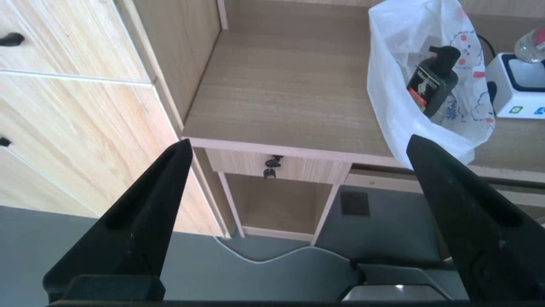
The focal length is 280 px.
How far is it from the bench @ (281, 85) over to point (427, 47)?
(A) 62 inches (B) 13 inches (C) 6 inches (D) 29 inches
B
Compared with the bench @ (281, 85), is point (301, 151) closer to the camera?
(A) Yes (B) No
A
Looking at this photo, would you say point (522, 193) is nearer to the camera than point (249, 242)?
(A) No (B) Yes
B
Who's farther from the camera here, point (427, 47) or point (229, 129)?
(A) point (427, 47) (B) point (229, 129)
A
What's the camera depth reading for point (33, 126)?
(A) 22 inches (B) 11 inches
A
